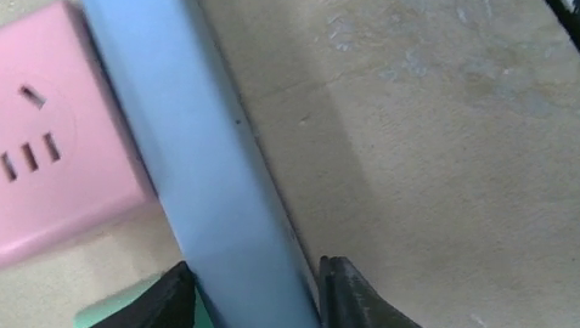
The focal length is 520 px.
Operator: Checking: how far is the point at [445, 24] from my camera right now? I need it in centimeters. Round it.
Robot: 16 centimeters.
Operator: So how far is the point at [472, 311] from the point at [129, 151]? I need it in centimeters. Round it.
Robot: 11 centimeters.
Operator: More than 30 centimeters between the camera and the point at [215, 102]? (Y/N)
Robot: N.
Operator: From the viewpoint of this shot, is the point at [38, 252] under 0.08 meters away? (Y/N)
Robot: N.
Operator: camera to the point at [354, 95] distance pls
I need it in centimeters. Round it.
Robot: 17 centimeters.
